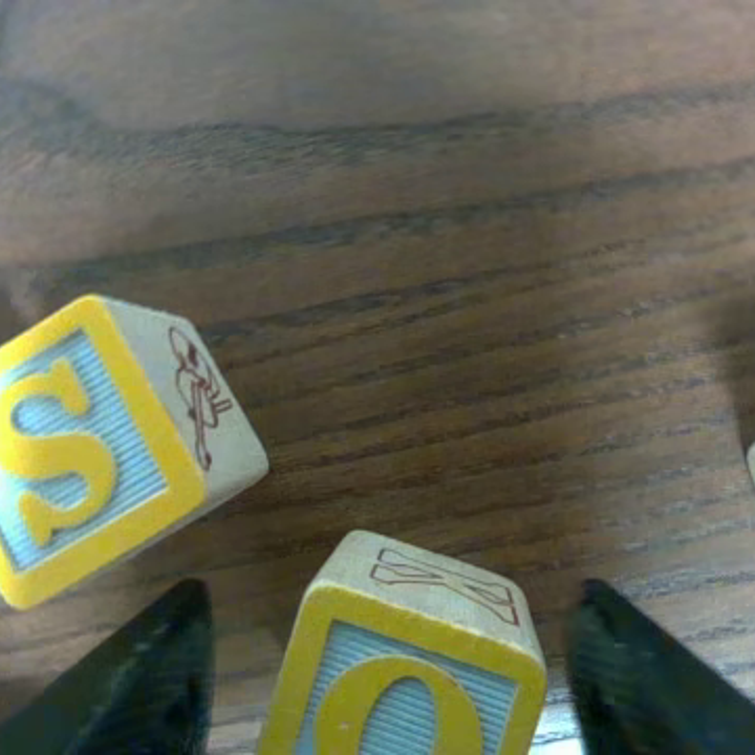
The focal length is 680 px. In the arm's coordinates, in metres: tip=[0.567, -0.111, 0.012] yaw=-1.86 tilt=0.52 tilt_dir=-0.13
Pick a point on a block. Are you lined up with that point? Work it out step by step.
Block: at (414, 678)
Going straight down, the gripper lands at: (378, 618)
Error right in the picture ≈ 0.006 m
Error up in the picture ≈ -0.001 m
Picture right, in the arm's axes = (cos(yaw), sin(yaw)) = (cos(-1.86), sin(-1.86)) = (-0.285, -0.958)
Picture up, in the arm's axes = (-sin(yaw), cos(yaw)) = (0.958, -0.285)
Move = error right × picture right + error up × picture up = 0.006 × (-0.285, -0.958) + (-0.001) × (0.958, -0.285) = (-0.003, -0.005) m
Target = tip + move = (0.567, -0.111) + (-0.003, -0.005) = (0.564, -0.116) m
Length of the move = √((-0.003)² + (-0.005)²) = 0.006 m
Lined up (within 0.02 m)? 0.006 < 0.02, so yes
